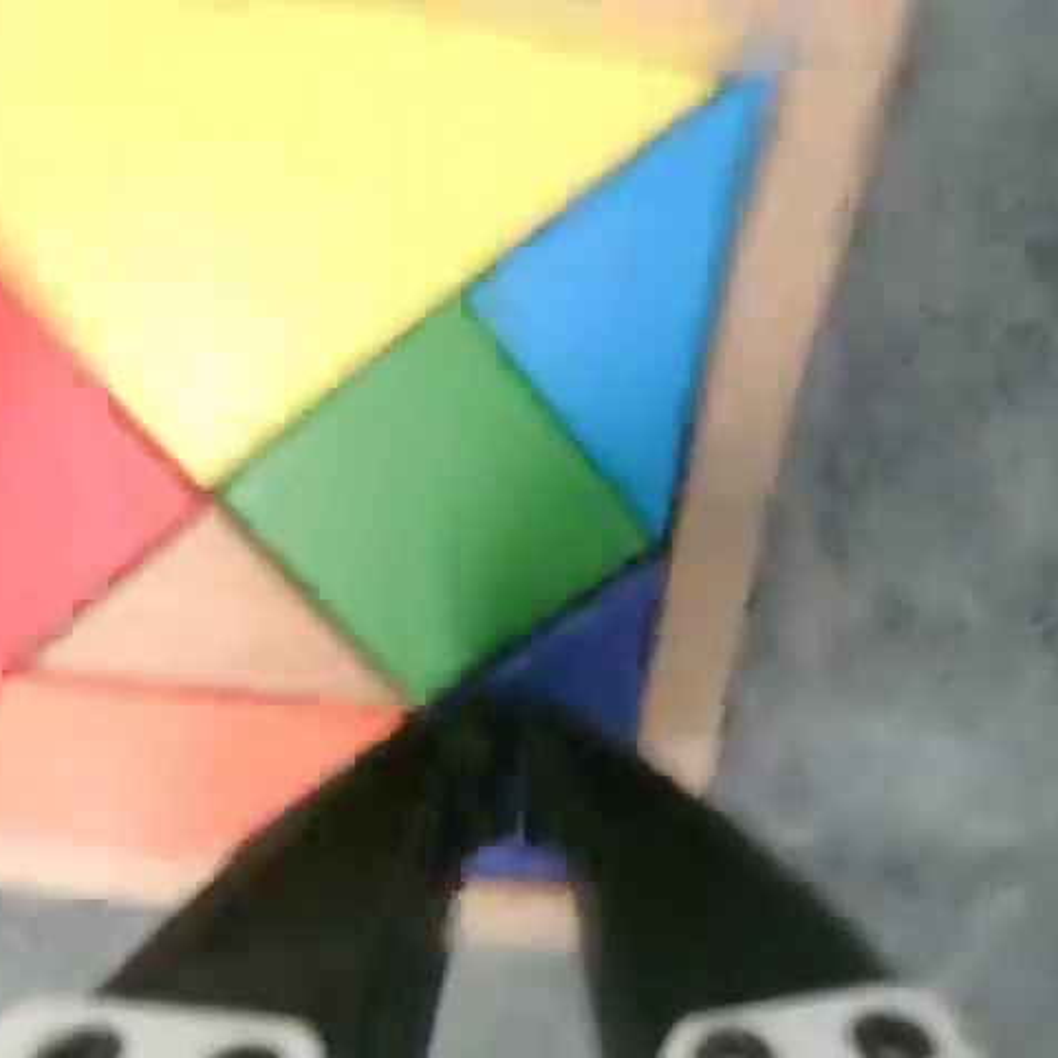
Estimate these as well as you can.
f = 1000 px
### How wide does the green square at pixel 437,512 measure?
Roughly 34 millimetres.

